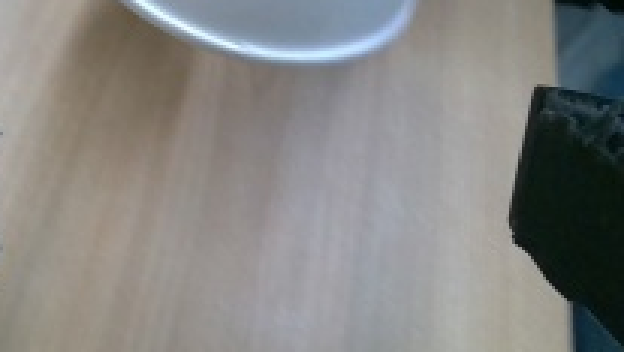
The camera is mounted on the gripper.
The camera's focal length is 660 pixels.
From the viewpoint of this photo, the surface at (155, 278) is 6.8 inches away.
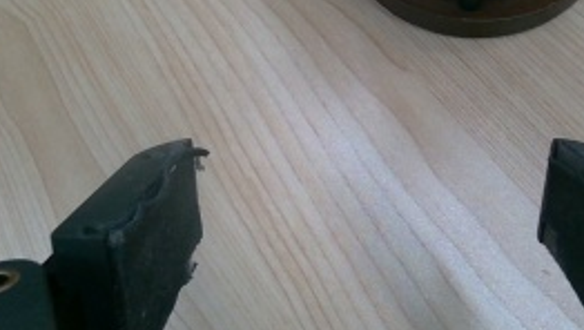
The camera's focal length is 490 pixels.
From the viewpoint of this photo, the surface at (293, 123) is 7.3 inches away.
